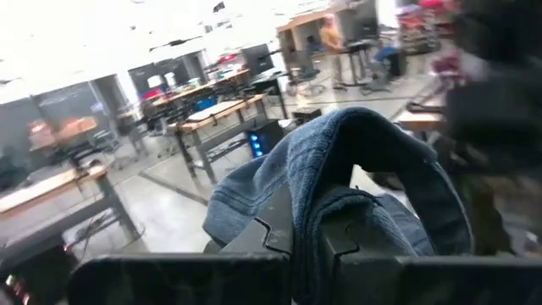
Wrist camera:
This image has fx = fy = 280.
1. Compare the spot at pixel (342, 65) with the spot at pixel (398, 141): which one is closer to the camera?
spot at pixel (398, 141)
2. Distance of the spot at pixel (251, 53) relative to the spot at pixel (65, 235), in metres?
3.10
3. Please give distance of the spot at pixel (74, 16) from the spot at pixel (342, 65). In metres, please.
4.44
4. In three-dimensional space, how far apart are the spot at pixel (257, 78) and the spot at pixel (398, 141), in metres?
4.15
